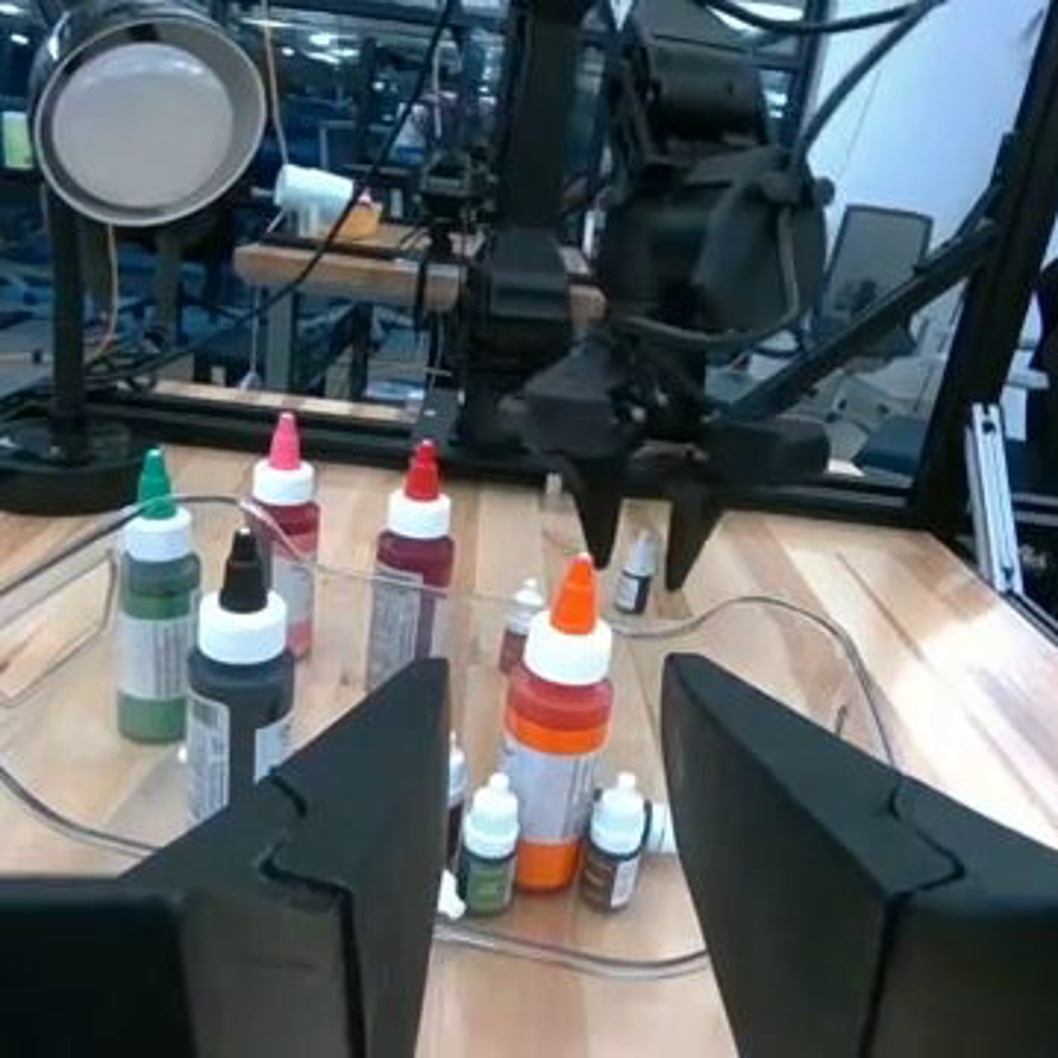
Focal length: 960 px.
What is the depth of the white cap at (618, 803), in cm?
32.8
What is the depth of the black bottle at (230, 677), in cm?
26.1
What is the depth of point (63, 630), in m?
0.47
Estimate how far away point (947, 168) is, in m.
4.24
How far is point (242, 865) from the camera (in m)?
0.06
